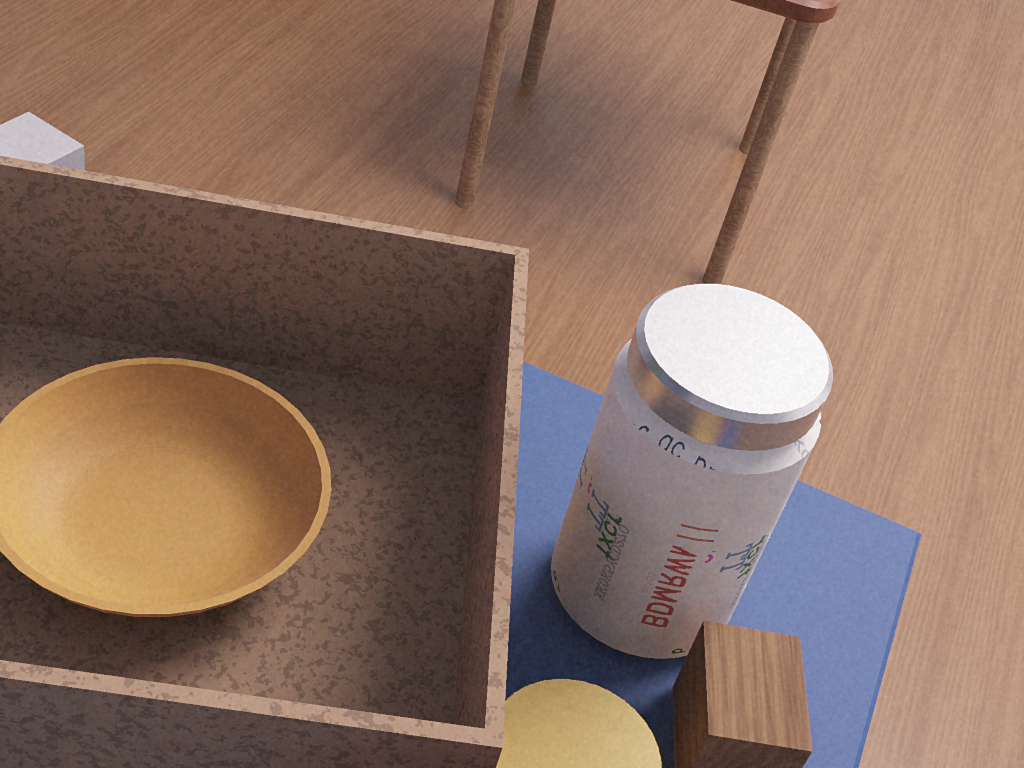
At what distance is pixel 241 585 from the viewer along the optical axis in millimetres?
435

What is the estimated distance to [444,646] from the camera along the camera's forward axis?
1.475 feet

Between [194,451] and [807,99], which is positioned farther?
[807,99]

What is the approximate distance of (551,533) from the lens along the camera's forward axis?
497 millimetres

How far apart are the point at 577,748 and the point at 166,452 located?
0.181 metres

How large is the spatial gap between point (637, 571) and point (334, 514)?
11.1 cm

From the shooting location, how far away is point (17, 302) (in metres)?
0.510

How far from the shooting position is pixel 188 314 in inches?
20.09

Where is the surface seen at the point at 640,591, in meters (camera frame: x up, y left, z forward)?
(-0.065, -0.040, 0.437)

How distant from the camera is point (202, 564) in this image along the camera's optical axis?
1.477ft

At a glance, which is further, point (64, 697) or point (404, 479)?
point (404, 479)

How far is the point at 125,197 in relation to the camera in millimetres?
476

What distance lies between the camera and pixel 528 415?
1.765ft

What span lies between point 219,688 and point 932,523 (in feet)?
4.840

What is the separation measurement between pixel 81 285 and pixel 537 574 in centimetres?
19.3

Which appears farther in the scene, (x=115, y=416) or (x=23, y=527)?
(x=115, y=416)

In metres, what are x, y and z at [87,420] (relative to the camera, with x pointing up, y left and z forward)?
(-0.012, 0.144, 0.474)
